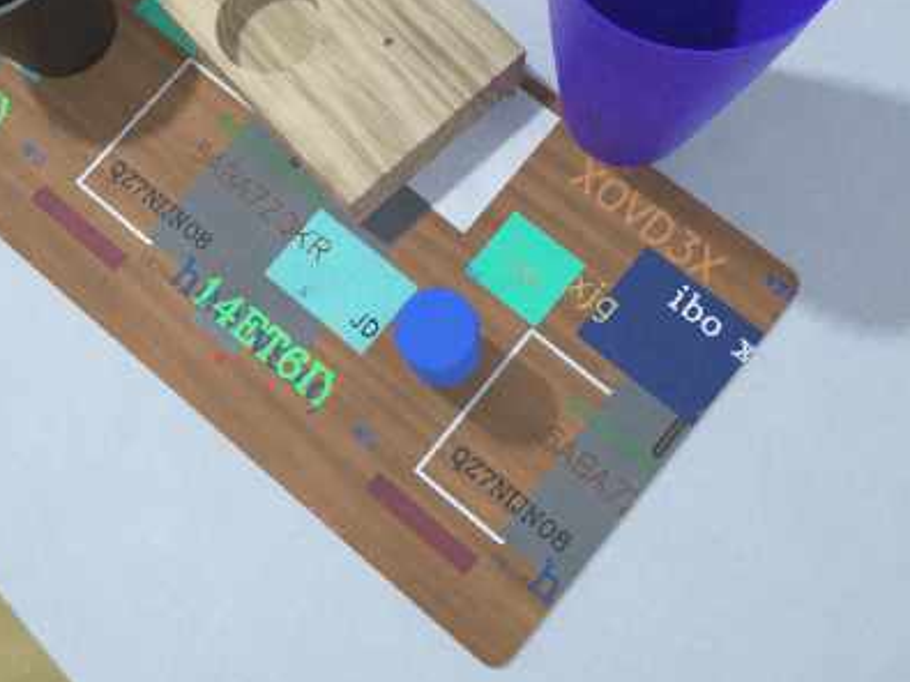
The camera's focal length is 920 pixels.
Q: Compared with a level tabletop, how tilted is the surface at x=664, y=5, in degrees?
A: 82°
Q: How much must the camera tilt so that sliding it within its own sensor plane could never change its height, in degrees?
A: 9°
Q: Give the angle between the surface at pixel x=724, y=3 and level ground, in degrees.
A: 82°
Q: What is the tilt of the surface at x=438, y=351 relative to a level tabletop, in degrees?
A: 0°
